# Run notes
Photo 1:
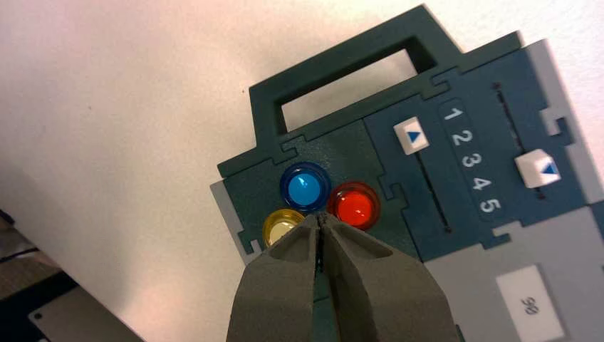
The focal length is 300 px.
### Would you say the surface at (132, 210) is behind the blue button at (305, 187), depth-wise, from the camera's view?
Yes.

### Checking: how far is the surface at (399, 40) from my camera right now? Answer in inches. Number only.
7.0

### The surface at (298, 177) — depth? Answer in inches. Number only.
7.3

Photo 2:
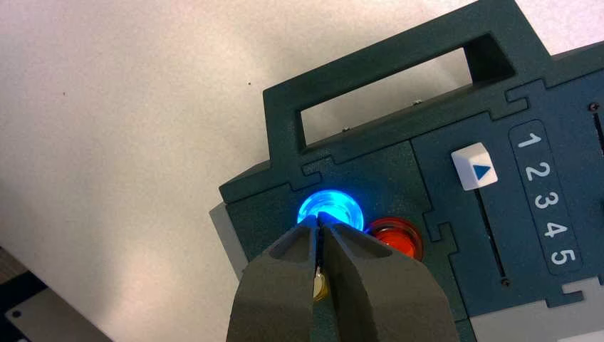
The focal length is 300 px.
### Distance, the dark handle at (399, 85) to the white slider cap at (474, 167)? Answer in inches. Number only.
4.4

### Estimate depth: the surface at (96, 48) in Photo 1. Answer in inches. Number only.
11.7

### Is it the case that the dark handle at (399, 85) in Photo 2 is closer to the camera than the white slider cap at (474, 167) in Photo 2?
No.

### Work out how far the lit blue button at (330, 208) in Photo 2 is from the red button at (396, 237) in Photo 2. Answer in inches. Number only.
1.4

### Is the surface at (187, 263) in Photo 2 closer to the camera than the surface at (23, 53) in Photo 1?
Yes.

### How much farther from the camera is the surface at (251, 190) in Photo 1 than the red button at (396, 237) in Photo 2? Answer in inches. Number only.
2.1

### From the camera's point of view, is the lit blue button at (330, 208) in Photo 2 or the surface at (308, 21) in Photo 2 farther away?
surface at (308, 21) in Photo 2

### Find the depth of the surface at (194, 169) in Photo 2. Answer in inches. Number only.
9.9

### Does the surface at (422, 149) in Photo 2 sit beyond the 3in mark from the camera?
Yes.

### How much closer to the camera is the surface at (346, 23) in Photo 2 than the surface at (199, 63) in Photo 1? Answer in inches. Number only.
2.6

